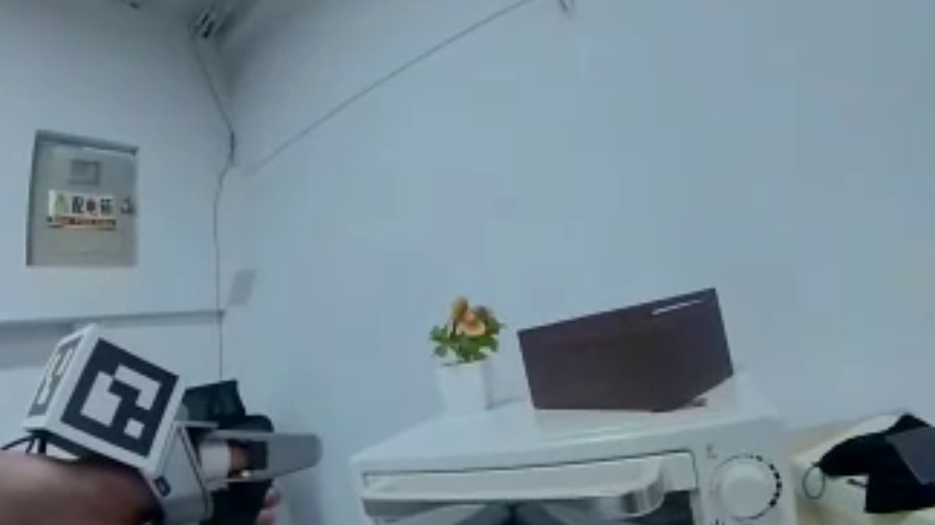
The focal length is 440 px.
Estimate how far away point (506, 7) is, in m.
1.260
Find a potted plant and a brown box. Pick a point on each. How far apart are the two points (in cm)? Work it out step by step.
Potted plant: pixel (466, 338), depth ≈ 56.9 cm
Brown box: pixel (656, 356), depth ≈ 37.1 cm
Gap in the image plane ≈ 19.2 cm
Depth gap = 56.9 − 37.1 = 19.8 cm
Distance = √(gap in the image plane² + depth gap²) = √(19.2² + 19.8²) = 27.6 cm
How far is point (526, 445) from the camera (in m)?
0.371
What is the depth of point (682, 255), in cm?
106.2
